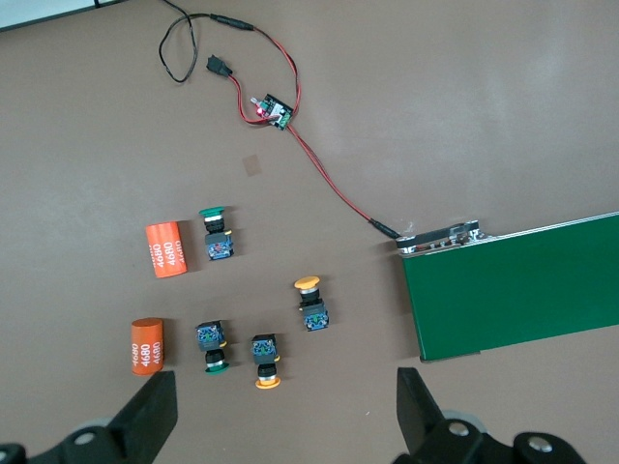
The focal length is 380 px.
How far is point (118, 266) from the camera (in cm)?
60.8
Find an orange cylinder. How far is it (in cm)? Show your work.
Pixel: (166, 255)
Opposite edges: (160, 223), (171, 275)
Size in pixels = sqrt((171 - 160)**2 + (275 - 223)**2) = 53 px
Actual size ~ 8.0 cm
Distance from the camera = focal length * actual size / size in pixels = 380 * 8.0 / 53 = 57.4 cm
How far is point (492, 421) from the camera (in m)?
0.594
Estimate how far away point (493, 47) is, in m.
0.543
